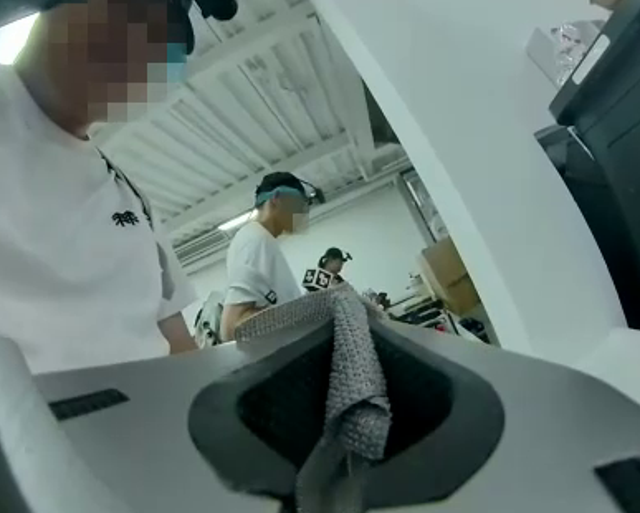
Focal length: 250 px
Which one is closer to the lens, point (199, 85) or point (503, 318), in this image? Answer in a sentence.
Answer: That would be point (503, 318).
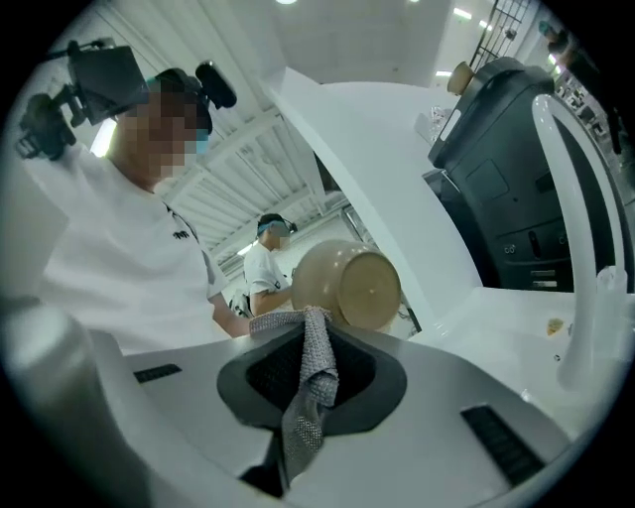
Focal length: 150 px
Which one is closer to the lens, the bowl at (348, 282) or point (265, 184), in this image? Answer in a sentence.
Answer: That would be the bowl at (348, 282).
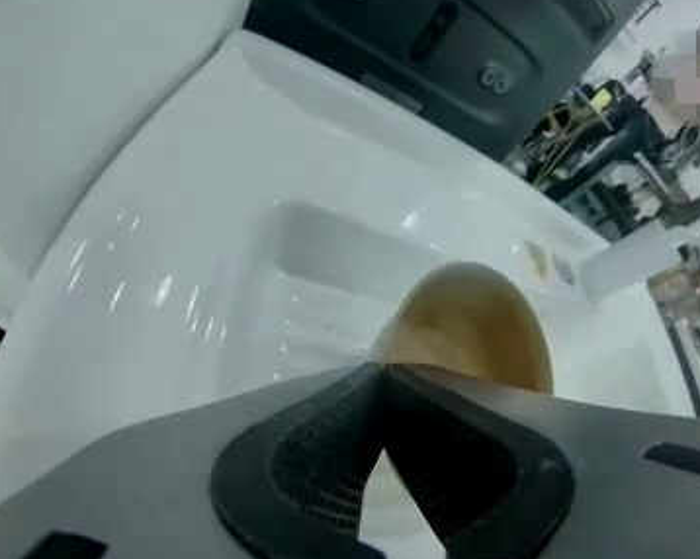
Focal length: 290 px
Which one is closer to the lens, point (446, 61) or the bowl at (478, 325), in this image? Answer in a sentence.
Answer: That would be the bowl at (478, 325).
